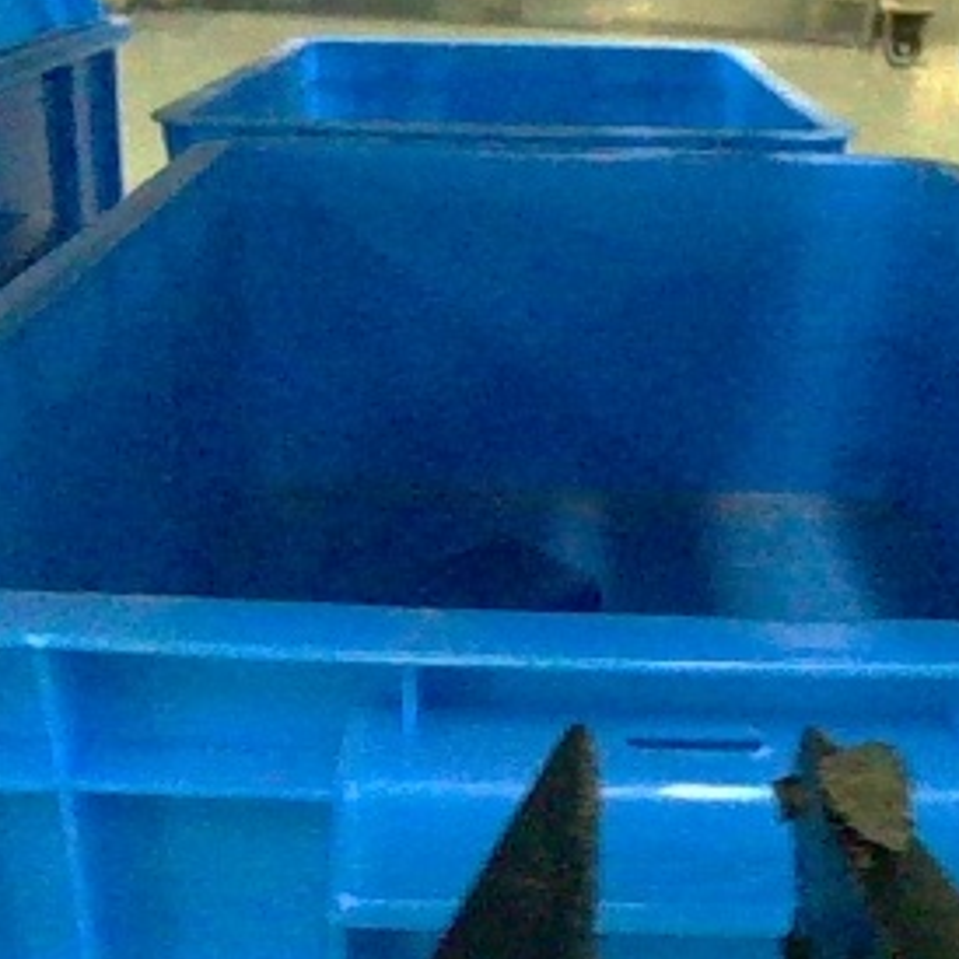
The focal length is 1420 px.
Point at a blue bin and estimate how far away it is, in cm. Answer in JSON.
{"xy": [334, 85], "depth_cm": 100.1}
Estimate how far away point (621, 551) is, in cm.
59.2
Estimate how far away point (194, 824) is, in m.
0.215
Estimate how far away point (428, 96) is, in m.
1.009
